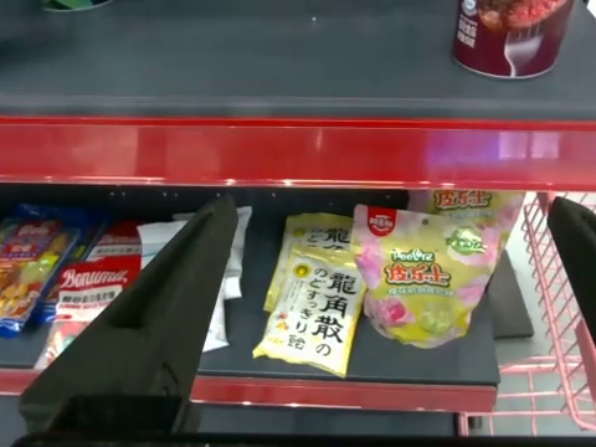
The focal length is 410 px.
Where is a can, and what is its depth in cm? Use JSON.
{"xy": [512, 30], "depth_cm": 22.6}
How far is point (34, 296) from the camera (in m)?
0.62
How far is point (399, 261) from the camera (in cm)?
49.5
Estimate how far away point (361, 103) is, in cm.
22.8
